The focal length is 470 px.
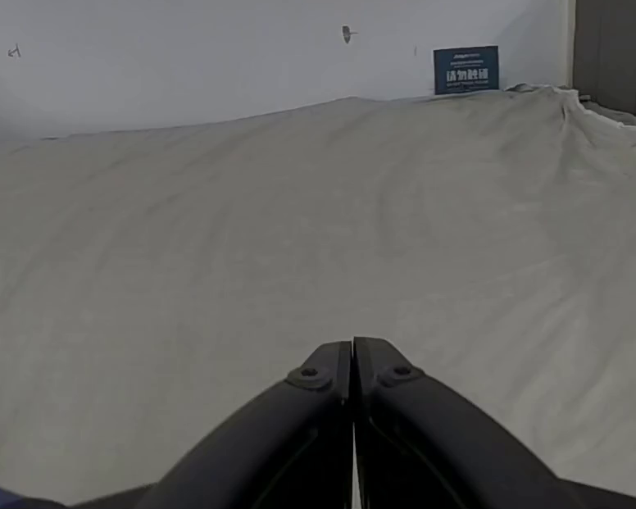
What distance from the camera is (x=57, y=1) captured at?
3.338ft

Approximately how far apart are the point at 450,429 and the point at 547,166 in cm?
71.3

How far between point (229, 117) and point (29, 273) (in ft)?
2.404

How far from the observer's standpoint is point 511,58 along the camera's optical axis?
3.528 feet

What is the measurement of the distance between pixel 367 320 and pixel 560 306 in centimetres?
20.6

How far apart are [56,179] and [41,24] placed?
1.788ft

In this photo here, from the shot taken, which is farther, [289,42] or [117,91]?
[117,91]

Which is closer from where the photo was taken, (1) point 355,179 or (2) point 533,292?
(2) point 533,292

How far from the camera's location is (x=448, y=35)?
1.052 m

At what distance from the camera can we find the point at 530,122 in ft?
2.744

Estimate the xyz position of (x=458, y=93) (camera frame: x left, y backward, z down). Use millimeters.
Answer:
(-373, -1138, -419)

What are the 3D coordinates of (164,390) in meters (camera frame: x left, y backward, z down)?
(0.153, -0.449, 0.141)

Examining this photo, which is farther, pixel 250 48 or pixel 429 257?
pixel 250 48

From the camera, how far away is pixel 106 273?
606 mm

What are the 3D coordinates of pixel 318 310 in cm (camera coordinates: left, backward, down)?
(0.0, -52.0, 6.2)

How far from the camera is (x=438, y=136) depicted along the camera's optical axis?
2.788ft

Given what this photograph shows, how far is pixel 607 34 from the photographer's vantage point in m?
0.775

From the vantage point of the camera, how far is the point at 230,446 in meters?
0.074

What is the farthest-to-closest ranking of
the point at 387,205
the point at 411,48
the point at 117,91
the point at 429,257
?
the point at 117,91
the point at 411,48
the point at 387,205
the point at 429,257

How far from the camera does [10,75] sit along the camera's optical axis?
114.1 cm

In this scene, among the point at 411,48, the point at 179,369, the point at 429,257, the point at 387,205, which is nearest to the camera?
the point at 179,369

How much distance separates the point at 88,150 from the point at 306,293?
2.612 feet

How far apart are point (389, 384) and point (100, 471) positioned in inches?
15.63
